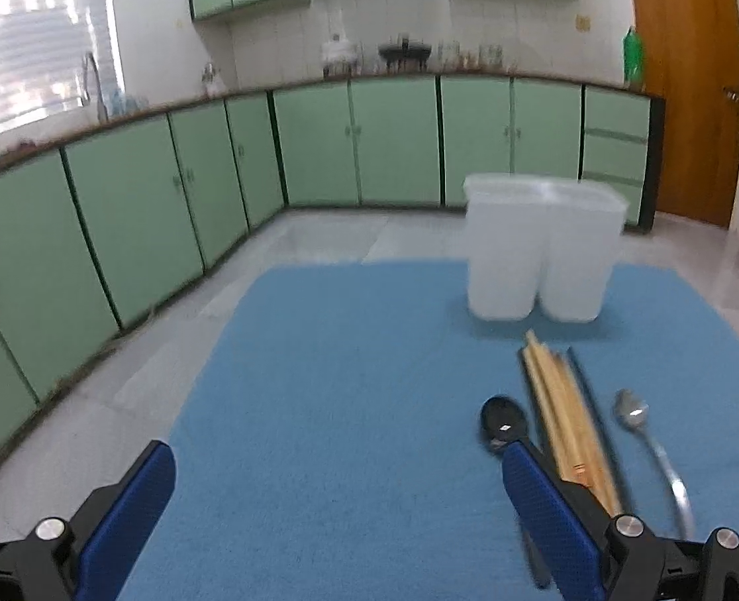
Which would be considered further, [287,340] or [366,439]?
[287,340]

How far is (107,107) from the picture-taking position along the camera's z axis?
1537 mm

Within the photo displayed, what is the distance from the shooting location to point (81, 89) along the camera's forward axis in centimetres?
138.9

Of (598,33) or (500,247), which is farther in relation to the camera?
(598,33)

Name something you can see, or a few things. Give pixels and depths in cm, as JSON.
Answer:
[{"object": "black spoon", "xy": [498, 425], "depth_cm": 24.9}]

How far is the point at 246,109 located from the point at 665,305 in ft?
6.669

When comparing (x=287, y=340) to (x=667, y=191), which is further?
(x=667, y=191)

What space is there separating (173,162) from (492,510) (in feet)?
5.275

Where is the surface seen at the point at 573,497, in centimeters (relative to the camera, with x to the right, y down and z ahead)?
(4.7, 4.3, 7.6)

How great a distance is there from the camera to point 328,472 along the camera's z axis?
239 mm

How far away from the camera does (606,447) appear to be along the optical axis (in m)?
0.233

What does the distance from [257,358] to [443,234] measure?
1.670 meters

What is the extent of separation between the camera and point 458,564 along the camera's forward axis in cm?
17.9

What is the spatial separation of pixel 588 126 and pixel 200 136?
1821 mm

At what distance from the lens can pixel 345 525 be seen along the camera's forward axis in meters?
0.205

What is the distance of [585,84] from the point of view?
1573mm

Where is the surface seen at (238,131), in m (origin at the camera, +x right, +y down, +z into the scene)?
(-0.632, -0.848, 1.824)

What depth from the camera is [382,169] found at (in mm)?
2133
